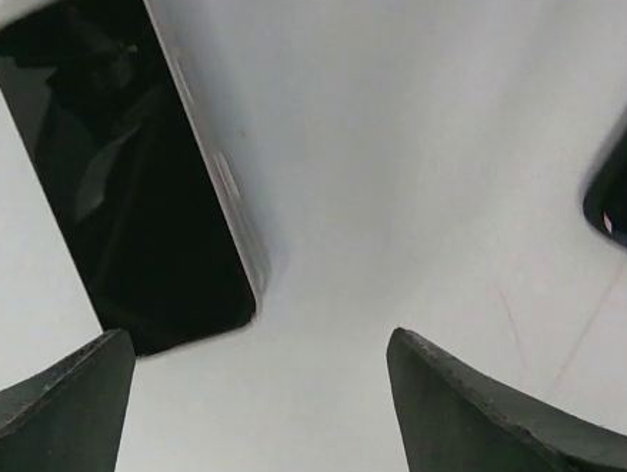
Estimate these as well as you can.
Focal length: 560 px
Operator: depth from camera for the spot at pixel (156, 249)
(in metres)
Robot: 0.226
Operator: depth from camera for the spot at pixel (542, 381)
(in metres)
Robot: 0.235
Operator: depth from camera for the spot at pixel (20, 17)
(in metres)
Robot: 0.218
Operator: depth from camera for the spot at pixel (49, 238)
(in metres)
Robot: 0.247
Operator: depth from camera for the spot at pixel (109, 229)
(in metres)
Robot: 0.227
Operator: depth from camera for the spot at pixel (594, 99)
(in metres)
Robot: 0.216
